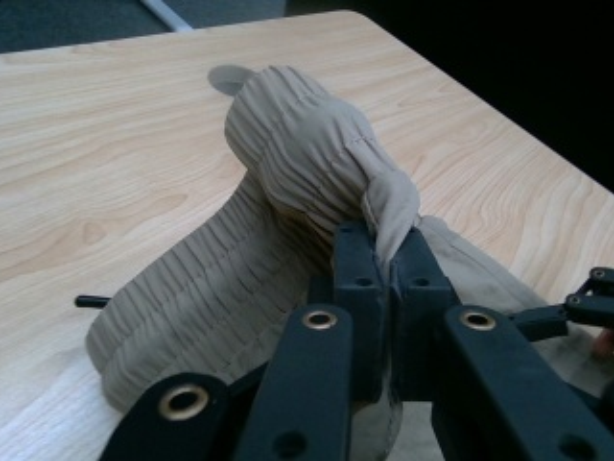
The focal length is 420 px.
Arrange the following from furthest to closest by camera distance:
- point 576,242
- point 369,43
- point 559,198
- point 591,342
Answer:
point 369,43 → point 559,198 → point 576,242 → point 591,342

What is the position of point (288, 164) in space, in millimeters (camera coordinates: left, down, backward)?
(5, -20, -129)

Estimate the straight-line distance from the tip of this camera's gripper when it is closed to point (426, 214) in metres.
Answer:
0.22

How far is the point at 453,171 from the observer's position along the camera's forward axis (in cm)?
36.1

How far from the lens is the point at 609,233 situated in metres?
0.36

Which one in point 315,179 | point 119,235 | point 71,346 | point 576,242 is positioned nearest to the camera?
point 315,179

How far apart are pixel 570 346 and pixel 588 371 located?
18 millimetres

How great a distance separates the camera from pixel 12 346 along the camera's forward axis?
192 mm

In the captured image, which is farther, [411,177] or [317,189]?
[411,177]

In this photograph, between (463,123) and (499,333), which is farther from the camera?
(463,123)

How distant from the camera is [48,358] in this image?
192 mm

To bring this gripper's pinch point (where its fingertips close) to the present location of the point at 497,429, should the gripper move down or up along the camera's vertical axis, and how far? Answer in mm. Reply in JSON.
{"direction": "down", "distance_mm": 18}

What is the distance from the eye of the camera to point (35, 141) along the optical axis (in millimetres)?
270

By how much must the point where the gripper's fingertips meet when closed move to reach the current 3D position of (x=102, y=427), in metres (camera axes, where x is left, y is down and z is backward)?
(0.102, 0.075, -0.067)

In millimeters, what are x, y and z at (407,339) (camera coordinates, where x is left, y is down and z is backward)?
(-20, 21, -80)

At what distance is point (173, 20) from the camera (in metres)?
1.67

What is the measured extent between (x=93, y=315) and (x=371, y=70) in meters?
0.36

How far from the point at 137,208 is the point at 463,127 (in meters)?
0.32

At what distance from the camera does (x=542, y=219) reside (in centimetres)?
34.9

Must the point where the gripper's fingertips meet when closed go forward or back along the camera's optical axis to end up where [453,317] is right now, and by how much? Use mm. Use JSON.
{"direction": "back", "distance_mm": 41}

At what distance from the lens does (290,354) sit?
0.211 feet

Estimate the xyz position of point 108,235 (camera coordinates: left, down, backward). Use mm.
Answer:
(111, 3, -239)

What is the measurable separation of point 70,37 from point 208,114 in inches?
56.80

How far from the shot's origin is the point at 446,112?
1.399 feet

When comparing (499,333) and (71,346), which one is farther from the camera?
(71,346)

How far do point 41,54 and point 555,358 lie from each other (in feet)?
1.39

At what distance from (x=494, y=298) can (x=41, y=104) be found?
32.7 cm
